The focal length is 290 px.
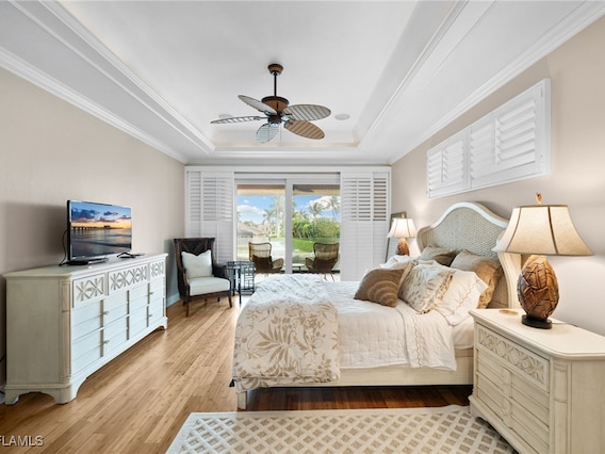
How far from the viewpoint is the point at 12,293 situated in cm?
221

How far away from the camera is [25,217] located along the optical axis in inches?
95.5

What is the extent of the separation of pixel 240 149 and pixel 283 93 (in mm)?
1813

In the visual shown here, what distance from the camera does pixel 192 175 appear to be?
18.0ft

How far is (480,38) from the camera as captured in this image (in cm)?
192

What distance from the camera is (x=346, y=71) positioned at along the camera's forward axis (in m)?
2.96

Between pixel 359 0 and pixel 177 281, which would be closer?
pixel 359 0

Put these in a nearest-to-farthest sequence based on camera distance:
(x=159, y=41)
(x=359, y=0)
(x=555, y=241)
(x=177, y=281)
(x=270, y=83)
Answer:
(x=555, y=241) < (x=359, y=0) < (x=159, y=41) < (x=270, y=83) < (x=177, y=281)

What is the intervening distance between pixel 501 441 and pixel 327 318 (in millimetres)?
1283

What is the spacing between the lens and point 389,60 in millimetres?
2725

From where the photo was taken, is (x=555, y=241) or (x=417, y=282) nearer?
(x=555, y=241)

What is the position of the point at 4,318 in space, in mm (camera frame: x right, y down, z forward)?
(-2245, 689, 2273)

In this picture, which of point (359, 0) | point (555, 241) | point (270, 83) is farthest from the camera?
point (270, 83)

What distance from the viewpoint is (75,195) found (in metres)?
2.93

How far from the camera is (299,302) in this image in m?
2.33

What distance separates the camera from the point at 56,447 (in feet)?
5.88

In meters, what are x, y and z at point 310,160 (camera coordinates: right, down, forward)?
(0.15, -1.21, 5.31)

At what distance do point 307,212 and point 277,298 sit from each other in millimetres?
3337

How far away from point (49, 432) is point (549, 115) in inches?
153

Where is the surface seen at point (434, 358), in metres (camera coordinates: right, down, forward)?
(0.97, 0.97, 2.12)

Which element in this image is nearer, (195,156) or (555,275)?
(555,275)

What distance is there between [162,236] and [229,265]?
1.13 m

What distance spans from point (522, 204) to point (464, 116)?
1.23 m
